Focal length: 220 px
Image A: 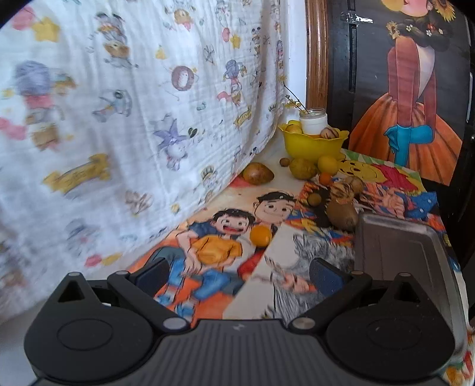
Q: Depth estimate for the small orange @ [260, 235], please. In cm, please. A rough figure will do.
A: roughly 33 centimeters
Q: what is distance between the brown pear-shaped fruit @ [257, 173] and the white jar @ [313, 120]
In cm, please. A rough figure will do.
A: roughly 24 centimeters
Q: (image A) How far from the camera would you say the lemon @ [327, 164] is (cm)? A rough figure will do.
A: roughly 54 centimeters
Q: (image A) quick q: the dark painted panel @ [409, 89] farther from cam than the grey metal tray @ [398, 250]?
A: yes
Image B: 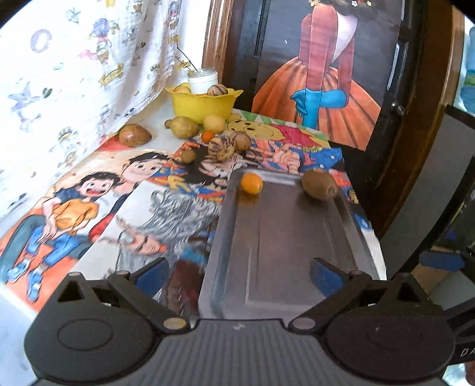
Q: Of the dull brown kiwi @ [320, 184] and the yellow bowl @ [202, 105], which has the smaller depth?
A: the dull brown kiwi
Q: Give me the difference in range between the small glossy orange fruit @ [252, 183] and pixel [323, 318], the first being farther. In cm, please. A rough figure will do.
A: roughly 28 centimeters
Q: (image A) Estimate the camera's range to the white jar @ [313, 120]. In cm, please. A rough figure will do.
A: roughly 55 centimeters
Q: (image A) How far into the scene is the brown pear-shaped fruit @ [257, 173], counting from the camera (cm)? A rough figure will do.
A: roughly 49 centimeters
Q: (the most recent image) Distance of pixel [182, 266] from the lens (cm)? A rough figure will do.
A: roughly 22 centimeters
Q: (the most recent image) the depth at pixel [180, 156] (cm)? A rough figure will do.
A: roughly 42 centimeters
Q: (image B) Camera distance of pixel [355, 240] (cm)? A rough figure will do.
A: roughly 28 centimeters
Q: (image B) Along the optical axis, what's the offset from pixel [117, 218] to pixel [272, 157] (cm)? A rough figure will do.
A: roughly 22 centimeters
